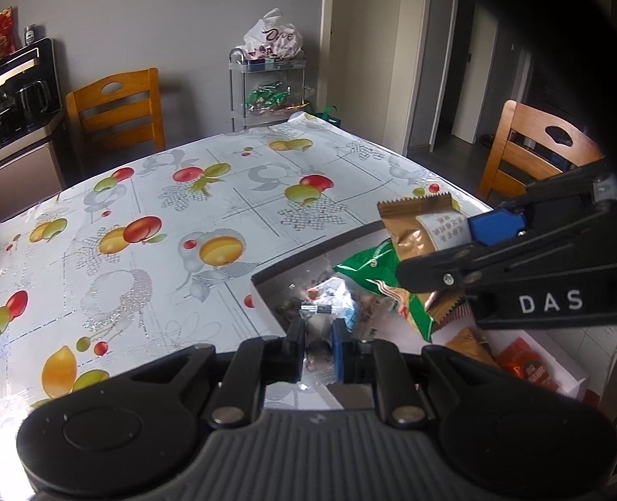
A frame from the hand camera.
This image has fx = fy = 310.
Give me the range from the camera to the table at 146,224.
0.401 m
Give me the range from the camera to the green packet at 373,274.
0.278 m
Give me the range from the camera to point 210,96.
1.316 m
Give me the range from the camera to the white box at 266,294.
0.282 m
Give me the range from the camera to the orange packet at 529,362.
0.217 m
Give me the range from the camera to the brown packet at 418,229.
0.149 m
